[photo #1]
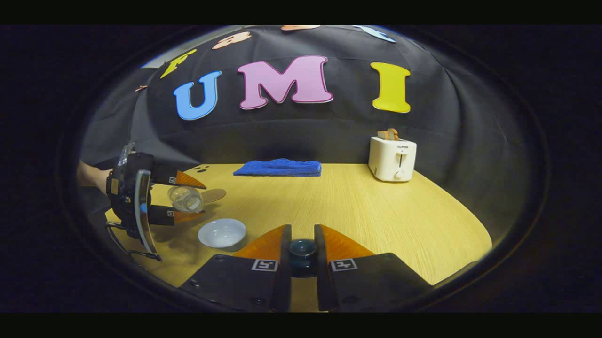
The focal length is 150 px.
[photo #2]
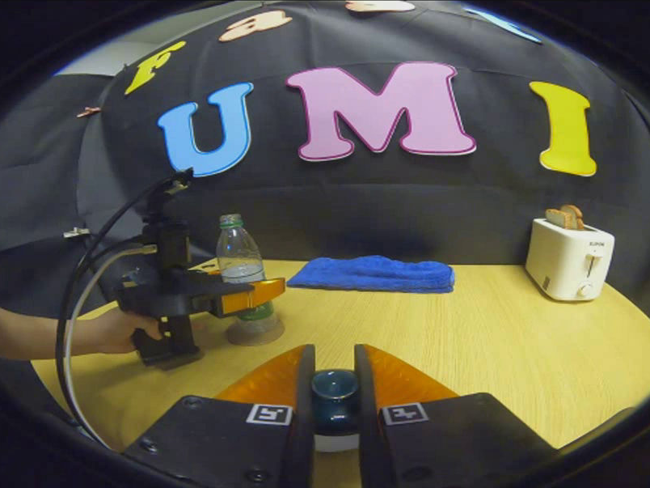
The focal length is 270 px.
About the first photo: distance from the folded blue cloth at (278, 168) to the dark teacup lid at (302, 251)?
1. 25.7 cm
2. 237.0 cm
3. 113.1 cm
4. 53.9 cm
4
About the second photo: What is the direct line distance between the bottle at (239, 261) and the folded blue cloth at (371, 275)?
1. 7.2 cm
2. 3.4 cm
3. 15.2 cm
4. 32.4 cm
4
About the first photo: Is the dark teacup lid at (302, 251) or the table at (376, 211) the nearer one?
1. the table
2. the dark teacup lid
2
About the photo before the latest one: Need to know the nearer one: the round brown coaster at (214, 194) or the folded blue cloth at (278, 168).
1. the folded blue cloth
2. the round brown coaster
2
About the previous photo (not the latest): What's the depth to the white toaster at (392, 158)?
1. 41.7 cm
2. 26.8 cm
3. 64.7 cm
1
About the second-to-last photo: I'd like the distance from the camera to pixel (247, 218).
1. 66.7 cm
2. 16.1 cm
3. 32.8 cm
3
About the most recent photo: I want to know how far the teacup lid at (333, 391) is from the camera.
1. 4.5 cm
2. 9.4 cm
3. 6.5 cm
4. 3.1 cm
2
